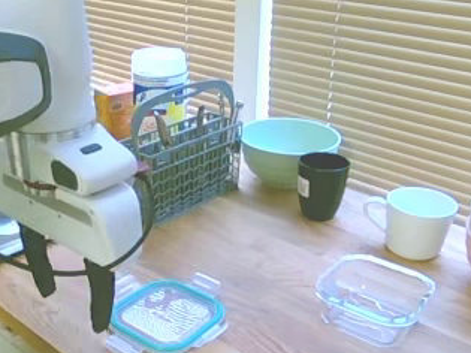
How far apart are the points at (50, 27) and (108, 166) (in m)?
0.12
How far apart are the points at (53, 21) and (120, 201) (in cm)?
15.8
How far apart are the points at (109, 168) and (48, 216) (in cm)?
10.8
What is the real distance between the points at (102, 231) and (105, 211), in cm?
2.5
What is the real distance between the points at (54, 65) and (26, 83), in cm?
3.7
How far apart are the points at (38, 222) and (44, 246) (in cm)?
5.3
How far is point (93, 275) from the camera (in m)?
0.58
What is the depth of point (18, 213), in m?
0.62
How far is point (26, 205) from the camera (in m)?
0.60
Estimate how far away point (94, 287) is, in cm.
58.9
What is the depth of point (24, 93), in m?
0.45
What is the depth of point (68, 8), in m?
0.47
